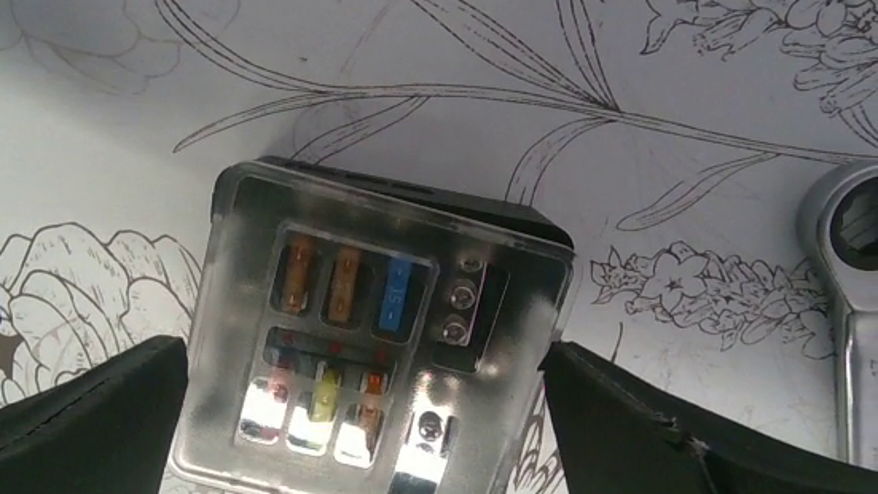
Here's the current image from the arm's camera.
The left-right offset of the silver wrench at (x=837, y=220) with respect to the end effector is 0.13 m right.
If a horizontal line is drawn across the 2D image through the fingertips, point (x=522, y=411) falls below it.
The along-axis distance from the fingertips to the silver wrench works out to 0.04 m.
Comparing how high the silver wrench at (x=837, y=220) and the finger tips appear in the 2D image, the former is higher.
